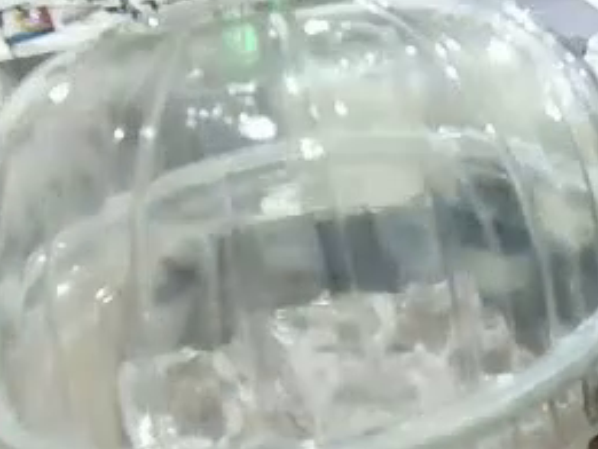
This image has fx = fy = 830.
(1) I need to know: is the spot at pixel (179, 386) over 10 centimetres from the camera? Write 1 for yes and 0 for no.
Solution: 0
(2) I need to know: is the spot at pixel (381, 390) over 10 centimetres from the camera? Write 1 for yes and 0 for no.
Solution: 0
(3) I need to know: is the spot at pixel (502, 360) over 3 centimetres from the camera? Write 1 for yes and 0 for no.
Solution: 1
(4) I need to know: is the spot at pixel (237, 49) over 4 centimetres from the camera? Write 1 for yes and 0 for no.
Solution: 1
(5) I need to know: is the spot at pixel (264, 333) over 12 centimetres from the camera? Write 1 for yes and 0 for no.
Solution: 0
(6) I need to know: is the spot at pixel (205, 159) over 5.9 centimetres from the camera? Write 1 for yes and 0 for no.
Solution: 1
